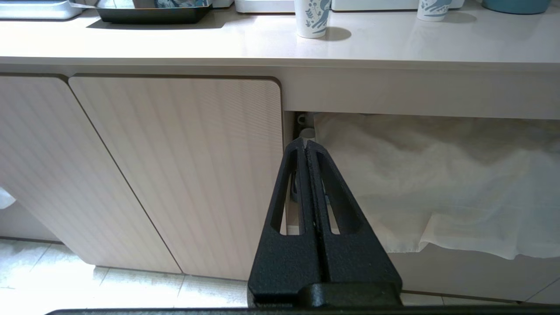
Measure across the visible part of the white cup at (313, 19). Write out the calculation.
Real size ≈ 5.5 cm
Edges: (296, 19), (327, 19)
Size in pixels = 327 - 296 = 31 px
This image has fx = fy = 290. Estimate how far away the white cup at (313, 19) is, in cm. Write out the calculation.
Depth = focal length × real size / size in pixels = 290 × 5.5 / 31 = 51.5 cm
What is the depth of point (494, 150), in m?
0.707
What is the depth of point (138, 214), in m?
0.831
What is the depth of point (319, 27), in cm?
51.2
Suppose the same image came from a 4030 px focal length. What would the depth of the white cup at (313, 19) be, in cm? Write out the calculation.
Depth = focal length × real size / size in pixels = 4030 × 5.5 / 31 = 715.0 cm
